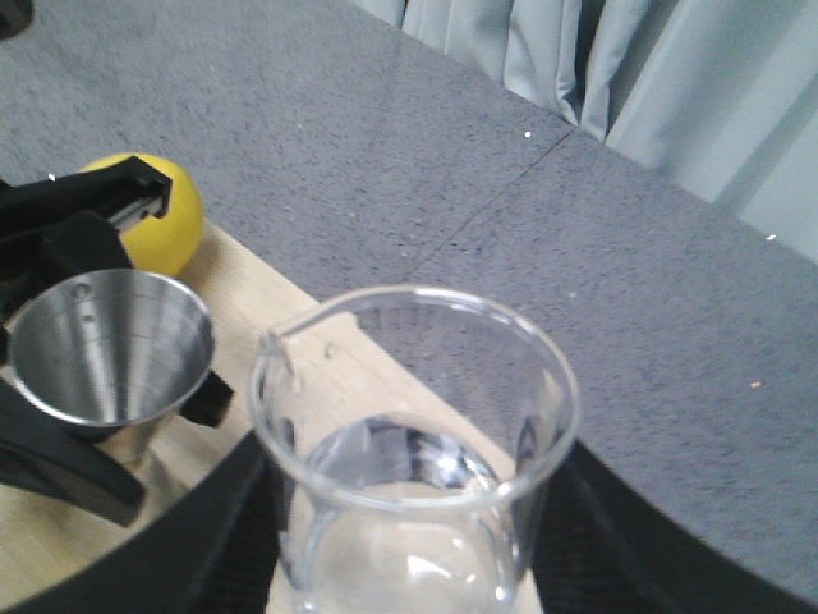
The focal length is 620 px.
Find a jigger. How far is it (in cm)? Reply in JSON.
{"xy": [111, 348], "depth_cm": 16.9}
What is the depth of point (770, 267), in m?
0.484
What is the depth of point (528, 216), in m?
0.463
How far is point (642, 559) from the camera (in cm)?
7.1
